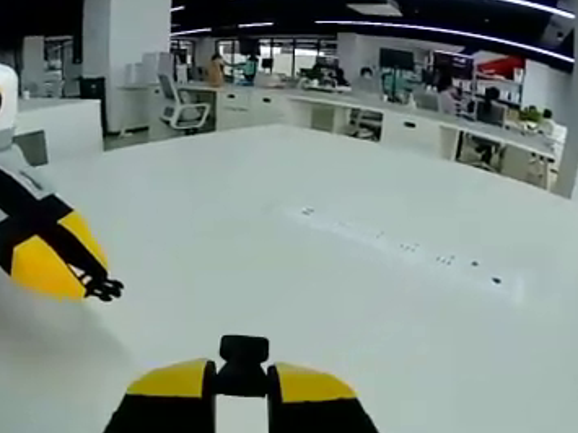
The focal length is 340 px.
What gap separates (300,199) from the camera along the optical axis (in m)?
0.450

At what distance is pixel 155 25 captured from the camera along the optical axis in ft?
13.122

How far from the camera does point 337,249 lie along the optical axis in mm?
332

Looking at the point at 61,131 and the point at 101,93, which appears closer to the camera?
the point at 61,131

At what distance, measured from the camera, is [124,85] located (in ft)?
12.360

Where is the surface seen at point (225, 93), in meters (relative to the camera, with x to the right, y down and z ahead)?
(-0.540, -1.090, 2.870)

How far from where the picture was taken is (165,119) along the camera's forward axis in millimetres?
3131

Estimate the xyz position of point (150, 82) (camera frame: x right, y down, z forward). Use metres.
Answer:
(-1.555, -1.566, 3.524)

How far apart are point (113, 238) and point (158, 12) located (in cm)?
492.7

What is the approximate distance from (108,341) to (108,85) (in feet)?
15.164

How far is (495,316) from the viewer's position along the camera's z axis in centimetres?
24.4

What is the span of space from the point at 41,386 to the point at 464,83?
462.7 cm

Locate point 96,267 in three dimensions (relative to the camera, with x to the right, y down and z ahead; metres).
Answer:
(-0.117, 0.032, 0.186)

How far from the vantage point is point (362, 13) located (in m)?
4.323

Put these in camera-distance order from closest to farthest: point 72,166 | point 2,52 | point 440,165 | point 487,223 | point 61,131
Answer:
point 487,223 → point 72,166 → point 440,165 → point 61,131 → point 2,52

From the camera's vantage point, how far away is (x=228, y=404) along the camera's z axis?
6.35 inches

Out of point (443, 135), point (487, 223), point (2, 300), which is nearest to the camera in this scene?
point (2, 300)

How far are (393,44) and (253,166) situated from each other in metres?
4.855

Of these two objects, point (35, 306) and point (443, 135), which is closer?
point (35, 306)

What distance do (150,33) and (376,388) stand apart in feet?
16.432

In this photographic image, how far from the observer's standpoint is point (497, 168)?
3.476 metres

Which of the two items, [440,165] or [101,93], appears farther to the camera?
[101,93]

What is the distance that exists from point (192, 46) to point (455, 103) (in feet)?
12.928
